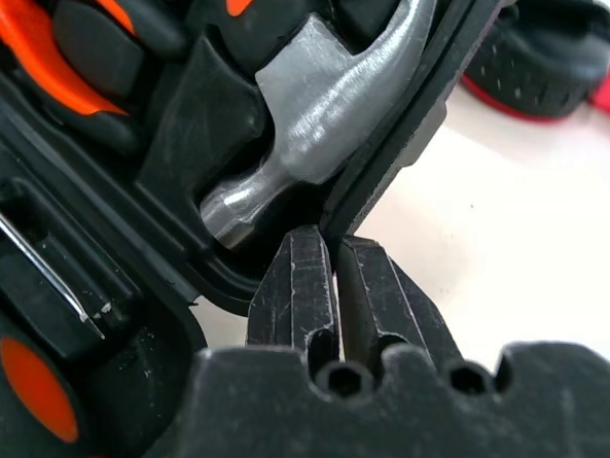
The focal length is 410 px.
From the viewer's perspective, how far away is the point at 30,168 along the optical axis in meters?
0.14

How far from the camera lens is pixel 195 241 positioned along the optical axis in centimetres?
13.5

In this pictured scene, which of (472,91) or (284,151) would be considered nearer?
(284,151)

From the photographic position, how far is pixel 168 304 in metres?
0.13

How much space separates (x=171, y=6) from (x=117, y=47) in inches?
0.89

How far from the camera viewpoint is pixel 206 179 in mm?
129

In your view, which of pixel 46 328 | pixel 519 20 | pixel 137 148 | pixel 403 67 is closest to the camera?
pixel 403 67

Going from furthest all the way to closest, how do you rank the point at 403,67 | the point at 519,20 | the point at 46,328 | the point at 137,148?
the point at 519,20 > the point at 137,148 > the point at 46,328 > the point at 403,67

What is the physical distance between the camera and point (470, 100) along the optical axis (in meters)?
0.28

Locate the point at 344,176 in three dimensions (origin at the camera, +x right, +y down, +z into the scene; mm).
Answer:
(10, -14, 106)

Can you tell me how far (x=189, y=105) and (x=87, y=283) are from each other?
0.06m

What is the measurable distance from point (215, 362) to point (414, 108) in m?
0.07

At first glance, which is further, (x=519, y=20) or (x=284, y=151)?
(x=519, y=20)

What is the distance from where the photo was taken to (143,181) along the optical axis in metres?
0.14

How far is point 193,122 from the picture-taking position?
126 mm

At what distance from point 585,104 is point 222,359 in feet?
1.18

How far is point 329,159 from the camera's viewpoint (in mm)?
105

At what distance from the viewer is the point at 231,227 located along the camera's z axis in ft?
0.41

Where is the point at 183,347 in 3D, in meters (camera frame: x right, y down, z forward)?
(-0.036, 0.035, 0.122)

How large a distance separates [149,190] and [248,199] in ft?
0.14

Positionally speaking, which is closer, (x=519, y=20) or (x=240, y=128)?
(x=240, y=128)

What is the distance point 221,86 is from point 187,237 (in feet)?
0.17

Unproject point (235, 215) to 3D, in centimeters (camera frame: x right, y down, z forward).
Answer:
(-2.1, -0.4, 12.4)
